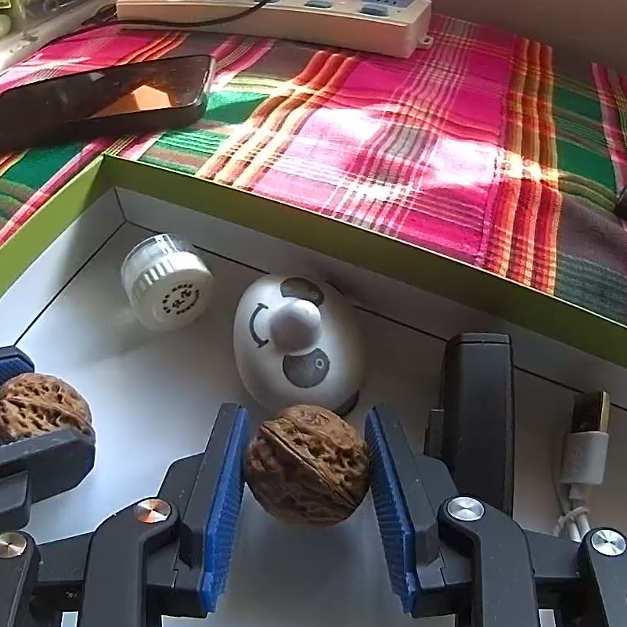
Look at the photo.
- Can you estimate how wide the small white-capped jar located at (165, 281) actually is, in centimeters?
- Probably around 2.6 cm.
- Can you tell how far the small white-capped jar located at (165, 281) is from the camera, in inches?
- Roughly 5.4 in.
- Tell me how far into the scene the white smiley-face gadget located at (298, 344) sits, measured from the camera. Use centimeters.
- It's roughly 12.7 cm from the lens.
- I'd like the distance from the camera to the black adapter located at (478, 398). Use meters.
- 0.111 m from the camera.
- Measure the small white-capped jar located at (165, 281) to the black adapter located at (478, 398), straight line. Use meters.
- Around 0.092 m.
